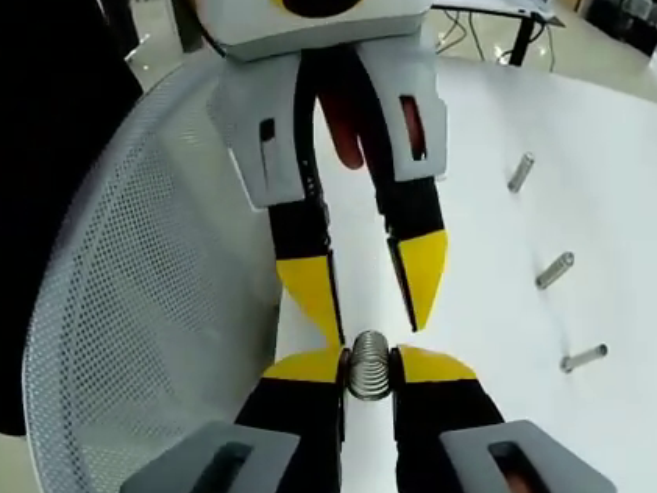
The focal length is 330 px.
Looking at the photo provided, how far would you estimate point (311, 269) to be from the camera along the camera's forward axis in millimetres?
131

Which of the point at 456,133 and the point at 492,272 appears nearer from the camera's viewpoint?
the point at 492,272

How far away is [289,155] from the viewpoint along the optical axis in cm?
12.2

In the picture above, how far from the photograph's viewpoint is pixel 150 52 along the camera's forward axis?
2110 mm

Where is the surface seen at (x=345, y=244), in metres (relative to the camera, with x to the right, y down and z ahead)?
(0.017, -0.002, 0.324)

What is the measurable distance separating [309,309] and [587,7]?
5187 millimetres

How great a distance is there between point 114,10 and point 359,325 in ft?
9.139

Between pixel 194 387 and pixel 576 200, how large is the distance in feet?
1.585

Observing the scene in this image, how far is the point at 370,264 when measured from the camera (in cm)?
31.2

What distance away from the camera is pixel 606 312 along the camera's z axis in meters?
0.259

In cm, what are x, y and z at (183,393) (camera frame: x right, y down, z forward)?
(-13.0, 13.3, 25.2)

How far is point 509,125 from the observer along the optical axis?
408 millimetres

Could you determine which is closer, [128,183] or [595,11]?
[128,183]

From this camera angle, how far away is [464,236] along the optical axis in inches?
12.63

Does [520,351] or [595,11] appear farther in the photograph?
[595,11]

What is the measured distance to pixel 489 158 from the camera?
1.230ft

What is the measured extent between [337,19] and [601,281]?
37.8 cm
